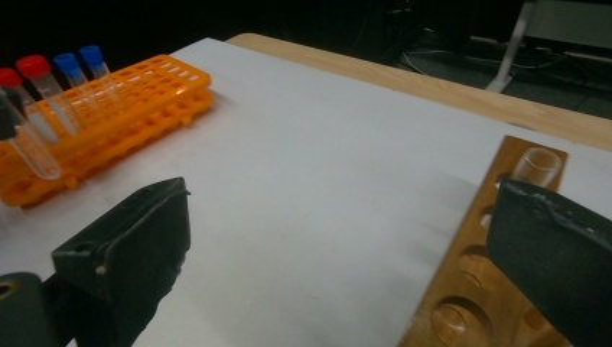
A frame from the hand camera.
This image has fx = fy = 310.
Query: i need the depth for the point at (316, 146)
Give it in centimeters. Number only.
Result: 34.3
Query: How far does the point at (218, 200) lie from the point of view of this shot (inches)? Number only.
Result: 11.7
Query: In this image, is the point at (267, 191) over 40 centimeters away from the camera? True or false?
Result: False.
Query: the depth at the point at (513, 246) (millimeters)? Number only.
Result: 79
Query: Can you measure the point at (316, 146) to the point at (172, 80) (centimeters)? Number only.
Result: 20.4
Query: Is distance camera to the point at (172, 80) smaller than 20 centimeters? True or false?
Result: False.
